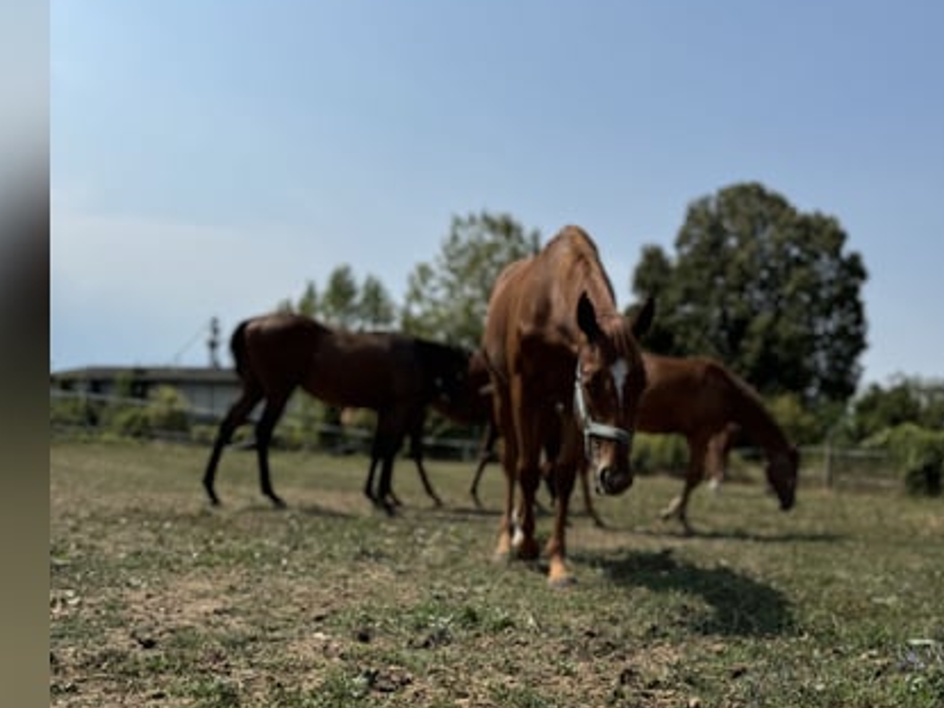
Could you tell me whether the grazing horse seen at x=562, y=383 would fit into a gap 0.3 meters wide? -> no
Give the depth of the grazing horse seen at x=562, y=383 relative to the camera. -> 4.52 meters
